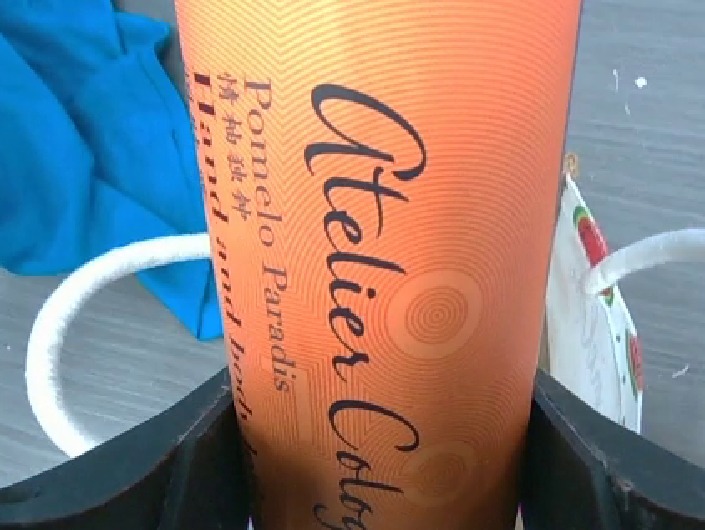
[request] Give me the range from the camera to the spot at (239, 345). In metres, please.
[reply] 0.104 m
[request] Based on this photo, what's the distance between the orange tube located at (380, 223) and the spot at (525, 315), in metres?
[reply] 0.030 m
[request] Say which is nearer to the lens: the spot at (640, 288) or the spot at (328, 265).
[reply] The spot at (328, 265)
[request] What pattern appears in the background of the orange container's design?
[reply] Fine concentric lines
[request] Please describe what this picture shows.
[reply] A dark gripper holds an orange container with printed lettering above a grey surface, with a blue cloth to the left, a white cord-like handle on either side, and a white item with red and green markings to the right.
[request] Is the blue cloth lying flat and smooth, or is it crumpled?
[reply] Crumpled
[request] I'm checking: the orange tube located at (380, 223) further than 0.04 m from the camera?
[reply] Yes
